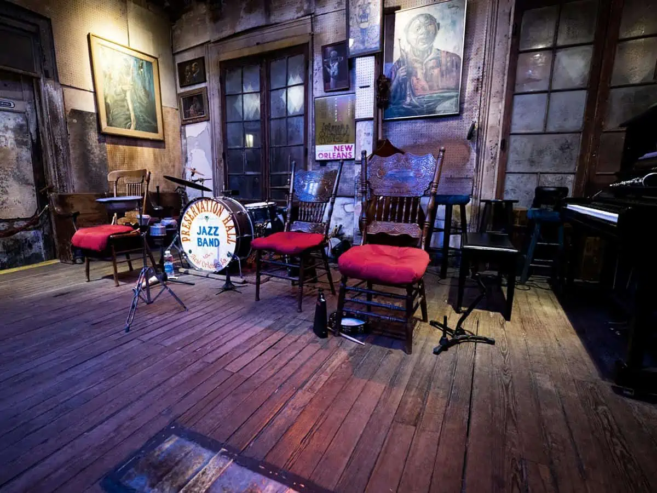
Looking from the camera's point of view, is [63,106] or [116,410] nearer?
[116,410]

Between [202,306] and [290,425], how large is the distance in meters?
1.82

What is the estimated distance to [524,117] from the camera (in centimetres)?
402

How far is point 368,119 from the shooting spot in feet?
14.9

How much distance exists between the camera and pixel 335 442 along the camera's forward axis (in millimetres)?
1401

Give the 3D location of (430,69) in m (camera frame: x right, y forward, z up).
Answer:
(1.32, 4.14, 2.29)

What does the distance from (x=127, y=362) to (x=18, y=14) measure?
5157mm

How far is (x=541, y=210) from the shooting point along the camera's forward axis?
3326mm

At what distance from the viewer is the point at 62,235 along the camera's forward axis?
14.7ft

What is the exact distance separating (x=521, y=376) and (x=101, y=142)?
6249mm

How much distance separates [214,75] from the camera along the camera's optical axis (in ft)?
18.7

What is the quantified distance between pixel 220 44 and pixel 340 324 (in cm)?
554

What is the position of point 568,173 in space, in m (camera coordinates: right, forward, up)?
(2.92, 3.89, 0.88)

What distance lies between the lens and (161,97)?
5.92m

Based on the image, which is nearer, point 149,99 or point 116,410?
point 116,410

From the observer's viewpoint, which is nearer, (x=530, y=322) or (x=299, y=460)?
(x=299, y=460)

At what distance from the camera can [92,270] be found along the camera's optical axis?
423 centimetres

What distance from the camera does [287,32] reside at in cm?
497

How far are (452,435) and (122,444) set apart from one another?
4.77 feet

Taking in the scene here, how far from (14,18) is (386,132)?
16.8 ft

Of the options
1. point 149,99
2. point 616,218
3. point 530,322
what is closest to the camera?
point 616,218

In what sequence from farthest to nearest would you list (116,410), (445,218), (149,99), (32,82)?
(149,99)
(32,82)
(445,218)
(116,410)

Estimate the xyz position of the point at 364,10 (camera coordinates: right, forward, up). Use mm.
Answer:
(487, 4266, 3158)
